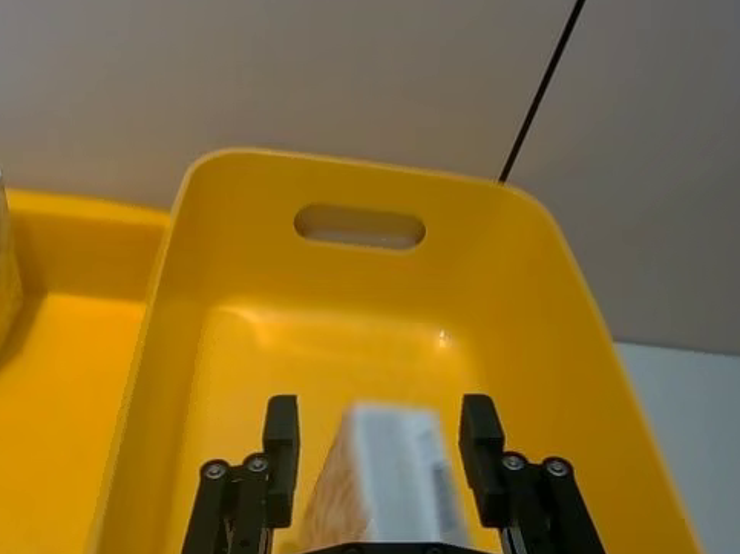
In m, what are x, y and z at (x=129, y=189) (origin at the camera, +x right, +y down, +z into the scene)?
(-0.140, -0.051, 0.346)

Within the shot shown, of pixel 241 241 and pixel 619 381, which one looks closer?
pixel 619 381

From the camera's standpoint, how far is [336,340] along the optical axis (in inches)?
15.54

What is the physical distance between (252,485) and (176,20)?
229mm

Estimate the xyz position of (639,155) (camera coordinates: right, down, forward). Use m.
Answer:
(0.151, -0.068, 0.346)

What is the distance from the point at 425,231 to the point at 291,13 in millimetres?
149

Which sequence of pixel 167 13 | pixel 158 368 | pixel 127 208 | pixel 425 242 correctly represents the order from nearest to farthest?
pixel 158 368
pixel 167 13
pixel 127 208
pixel 425 242

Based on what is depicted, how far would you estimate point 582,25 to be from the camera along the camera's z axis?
11.53 inches

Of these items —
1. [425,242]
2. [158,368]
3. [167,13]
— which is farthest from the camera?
[425,242]

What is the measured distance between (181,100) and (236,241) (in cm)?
8.9

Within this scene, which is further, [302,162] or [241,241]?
[241,241]

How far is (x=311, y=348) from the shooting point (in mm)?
386

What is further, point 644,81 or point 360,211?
point 360,211

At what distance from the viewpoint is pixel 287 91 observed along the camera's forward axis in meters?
0.310

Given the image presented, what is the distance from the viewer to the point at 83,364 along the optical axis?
339 mm

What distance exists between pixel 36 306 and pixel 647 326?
420 mm

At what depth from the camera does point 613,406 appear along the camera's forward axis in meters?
0.267

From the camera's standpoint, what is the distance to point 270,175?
0.336 meters

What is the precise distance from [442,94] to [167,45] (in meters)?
0.138

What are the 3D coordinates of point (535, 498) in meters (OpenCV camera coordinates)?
(0.038, 0.052, 0.140)

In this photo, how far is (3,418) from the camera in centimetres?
30.6

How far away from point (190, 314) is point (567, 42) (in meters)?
0.243

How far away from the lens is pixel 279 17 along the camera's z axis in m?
0.284
